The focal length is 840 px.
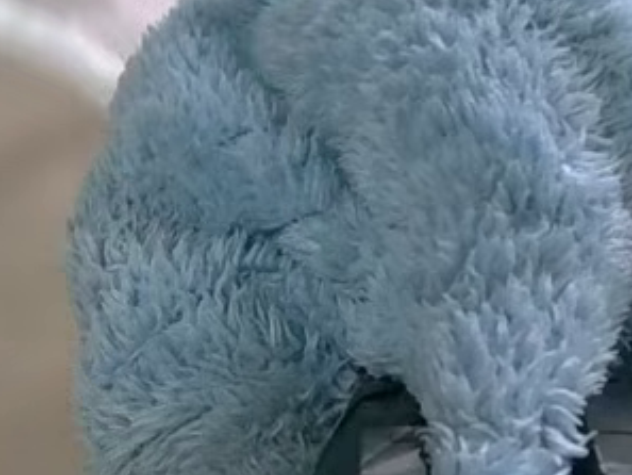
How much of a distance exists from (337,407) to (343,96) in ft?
0.106

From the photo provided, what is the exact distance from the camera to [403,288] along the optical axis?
7.8cm

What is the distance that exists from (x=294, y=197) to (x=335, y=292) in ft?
0.039

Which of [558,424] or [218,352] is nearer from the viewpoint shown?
[558,424]

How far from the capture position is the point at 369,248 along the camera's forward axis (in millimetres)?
85

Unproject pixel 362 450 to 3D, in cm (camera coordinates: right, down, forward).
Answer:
(0.4, 1.8, 7.0)

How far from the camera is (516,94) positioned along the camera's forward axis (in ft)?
0.246

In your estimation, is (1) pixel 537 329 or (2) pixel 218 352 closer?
(1) pixel 537 329

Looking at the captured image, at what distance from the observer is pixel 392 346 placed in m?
0.079

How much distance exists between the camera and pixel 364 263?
8.5cm

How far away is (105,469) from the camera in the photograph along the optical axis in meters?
0.090

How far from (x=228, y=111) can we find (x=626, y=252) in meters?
0.046

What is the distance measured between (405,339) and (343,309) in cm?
1.3

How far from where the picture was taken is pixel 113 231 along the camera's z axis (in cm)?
10.0

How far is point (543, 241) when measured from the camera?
70 mm

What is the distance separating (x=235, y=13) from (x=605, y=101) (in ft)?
0.144

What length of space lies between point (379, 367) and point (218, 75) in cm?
3.8

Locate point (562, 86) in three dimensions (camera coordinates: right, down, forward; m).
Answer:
(0.023, -0.014, 0.077)

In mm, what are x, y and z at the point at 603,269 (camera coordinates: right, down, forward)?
(25, 3, 71)

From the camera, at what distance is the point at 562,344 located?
0.220 feet
